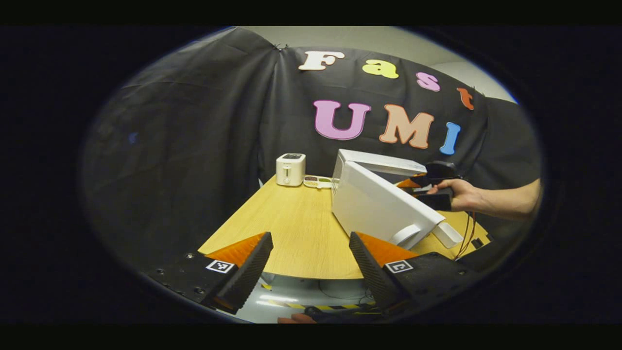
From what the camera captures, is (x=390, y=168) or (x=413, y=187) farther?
(x=390, y=168)

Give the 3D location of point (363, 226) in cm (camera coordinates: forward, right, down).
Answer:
(33.9, 12.4, 13.3)

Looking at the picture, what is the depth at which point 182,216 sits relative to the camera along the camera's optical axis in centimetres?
45.4

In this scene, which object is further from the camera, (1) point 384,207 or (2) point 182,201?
(2) point 182,201

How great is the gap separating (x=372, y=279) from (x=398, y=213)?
19.3cm

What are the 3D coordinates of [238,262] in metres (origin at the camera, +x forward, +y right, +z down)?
(0.080, -0.047, 0.063)

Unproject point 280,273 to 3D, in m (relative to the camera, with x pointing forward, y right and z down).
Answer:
(0.262, -0.063, 0.226)

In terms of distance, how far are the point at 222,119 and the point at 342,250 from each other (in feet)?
2.280

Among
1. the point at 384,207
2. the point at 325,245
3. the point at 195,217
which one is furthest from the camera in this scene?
the point at 195,217

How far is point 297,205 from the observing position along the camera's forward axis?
0.574 meters

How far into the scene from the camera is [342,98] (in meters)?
0.716

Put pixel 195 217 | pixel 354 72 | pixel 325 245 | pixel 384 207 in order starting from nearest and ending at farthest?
pixel 384 207 → pixel 325 245 → pixel 195 217 → pixel 354 72

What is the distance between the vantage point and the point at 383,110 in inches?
27.83

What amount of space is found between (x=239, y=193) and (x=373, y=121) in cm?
87.9

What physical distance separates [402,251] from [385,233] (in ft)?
0.627

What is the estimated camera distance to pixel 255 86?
0.640 metres

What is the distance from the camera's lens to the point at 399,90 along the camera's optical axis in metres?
0.639

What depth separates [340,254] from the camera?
1.116ft

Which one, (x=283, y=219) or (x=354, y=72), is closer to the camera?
(x=283, y=219)

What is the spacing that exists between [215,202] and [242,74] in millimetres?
707

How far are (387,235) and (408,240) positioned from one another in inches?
2.38

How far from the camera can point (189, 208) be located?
48.6 centimetres

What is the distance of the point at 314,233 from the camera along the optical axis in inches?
16.67
